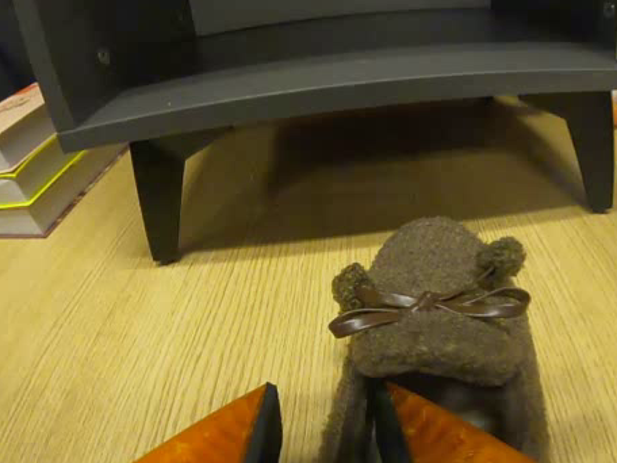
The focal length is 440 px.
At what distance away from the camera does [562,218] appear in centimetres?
26.7

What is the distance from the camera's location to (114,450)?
0.575 feet

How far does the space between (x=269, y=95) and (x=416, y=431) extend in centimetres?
16.9

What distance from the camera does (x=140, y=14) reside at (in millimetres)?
279

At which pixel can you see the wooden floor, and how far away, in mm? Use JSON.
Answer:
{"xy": [14, 343], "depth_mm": 240}

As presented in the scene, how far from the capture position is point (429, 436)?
0.108 metres

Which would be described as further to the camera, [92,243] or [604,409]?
[92,243]

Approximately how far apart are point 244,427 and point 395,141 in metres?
0.323

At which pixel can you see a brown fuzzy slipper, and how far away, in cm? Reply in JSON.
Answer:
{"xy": [433, 316], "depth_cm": 13.5}

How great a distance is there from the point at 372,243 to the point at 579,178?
18.8 centimetres

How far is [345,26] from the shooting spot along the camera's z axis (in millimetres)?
334

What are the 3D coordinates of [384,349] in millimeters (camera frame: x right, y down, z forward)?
(23, 42, 132)

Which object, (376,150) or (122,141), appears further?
(376,150)

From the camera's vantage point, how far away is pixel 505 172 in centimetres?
32.3

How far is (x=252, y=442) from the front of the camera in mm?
112

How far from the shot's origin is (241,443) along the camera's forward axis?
0.363 feet

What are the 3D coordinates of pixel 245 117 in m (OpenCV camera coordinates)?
(-0.030, -0.062, 0.203)

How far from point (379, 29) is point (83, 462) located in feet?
1.235

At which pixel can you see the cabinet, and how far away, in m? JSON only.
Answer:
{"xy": [311, 72], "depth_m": 0.220}

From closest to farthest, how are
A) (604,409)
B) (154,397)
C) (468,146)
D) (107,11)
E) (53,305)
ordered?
1. (604,409)
2. (154,397)
3. (107,11)
4. (53,305)
5. (468,146)
